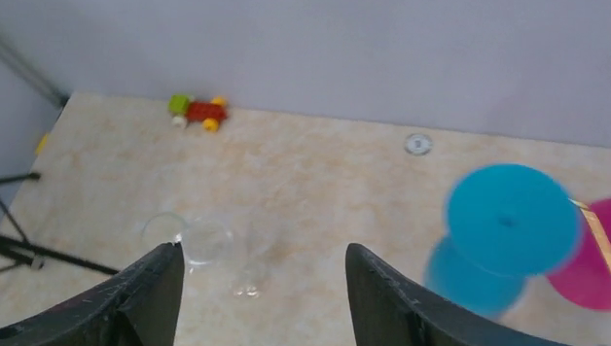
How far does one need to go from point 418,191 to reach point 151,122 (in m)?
0.518

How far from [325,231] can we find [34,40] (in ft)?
2.115

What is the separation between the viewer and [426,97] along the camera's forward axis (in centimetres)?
64.1

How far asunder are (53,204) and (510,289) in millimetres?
772

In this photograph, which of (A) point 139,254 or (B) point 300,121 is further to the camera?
(B) point 300,121

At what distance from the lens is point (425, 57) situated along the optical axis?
57.3 centimetres

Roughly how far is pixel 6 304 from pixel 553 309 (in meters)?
0.845

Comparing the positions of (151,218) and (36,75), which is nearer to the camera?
(151,218)

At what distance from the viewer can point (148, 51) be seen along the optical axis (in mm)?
706

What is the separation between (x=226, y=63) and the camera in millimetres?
688

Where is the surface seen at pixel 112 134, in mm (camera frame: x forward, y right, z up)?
(816, -387, 77)

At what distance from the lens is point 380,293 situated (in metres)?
0.101

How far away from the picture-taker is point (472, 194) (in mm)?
277

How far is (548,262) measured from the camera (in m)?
0.249

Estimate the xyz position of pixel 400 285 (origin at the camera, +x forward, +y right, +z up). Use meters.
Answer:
(0.102, 0.023, -0.027)

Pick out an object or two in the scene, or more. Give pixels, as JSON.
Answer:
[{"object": "blue wine glass", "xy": [511, 219]}]

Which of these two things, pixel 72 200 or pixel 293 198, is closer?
pixel 293 198

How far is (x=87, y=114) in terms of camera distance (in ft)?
2.813
